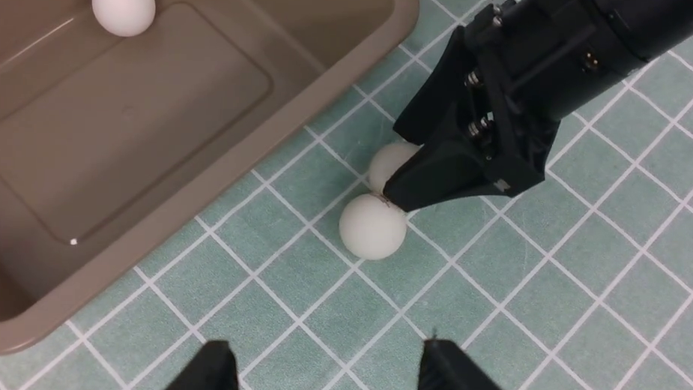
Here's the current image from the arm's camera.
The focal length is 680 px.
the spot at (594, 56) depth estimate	289 mm
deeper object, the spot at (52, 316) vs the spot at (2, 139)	The spot at (2, 139)
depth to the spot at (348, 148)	444 mm
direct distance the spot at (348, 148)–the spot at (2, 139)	216 mm
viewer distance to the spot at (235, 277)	398 mm
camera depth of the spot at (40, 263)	383 mm
